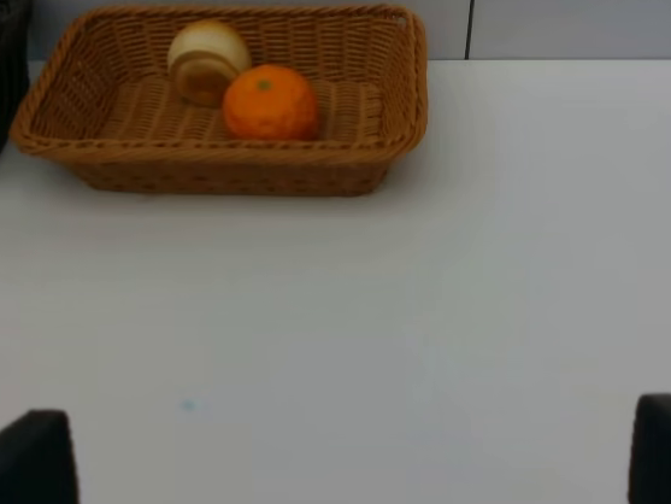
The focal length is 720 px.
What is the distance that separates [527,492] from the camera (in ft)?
1.249

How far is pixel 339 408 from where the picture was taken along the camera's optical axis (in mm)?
419

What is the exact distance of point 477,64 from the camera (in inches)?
26.08

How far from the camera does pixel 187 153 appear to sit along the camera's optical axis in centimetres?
48.6

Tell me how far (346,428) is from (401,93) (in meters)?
0.267

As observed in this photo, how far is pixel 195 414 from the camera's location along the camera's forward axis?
1.379 ft

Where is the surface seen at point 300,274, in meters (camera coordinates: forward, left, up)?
(0.493, 0.024, -0.015)

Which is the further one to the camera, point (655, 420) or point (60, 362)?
point (60, 362)

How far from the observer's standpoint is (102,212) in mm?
543

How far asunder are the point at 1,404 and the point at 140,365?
8.1 cm

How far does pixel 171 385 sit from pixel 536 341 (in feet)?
0.731

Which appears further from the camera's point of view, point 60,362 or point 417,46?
point 417,46

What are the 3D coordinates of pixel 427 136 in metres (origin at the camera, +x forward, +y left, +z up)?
(0.593, -0.075, 0.094)

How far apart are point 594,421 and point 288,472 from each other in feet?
0.563

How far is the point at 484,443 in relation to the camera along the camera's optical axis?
40.1 centimetres

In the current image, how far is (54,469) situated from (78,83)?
52.7 cm

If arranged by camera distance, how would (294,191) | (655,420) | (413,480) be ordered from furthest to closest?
(294,191) → (413,480) → (655,420)

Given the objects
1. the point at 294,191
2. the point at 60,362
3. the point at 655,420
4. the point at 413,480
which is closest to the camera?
the point at 655,420

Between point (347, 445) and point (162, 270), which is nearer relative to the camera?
point (347, 445)

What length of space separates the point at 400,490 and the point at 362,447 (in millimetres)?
31

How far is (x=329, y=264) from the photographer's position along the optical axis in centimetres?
49.8

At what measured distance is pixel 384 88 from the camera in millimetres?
612

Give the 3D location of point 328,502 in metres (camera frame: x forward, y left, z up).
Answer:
(0.380, 0.004, -0.131)
